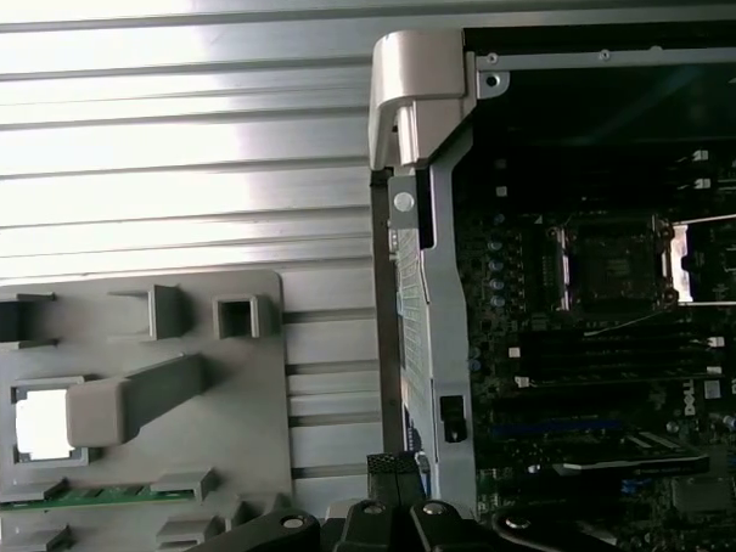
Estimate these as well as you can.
How far does the green memory stick seen at (99, 496) lie from the point of view of this shot? [mm] 337
What's the camera depth reading for pixel (456, 146)? [mm] 223
Any idea how far the green memory stick seen at (99, 496) is from pixel (267, 372)? [mm] 146
Who's closer to the camera, pixel (267, 372) or pixel (438, 471)? pixel (438, 471)
Depth reading at pixel (260, 467)? [mm] 359
Give the depth of pixel (158, 420) relative to the camera. [mm] 359
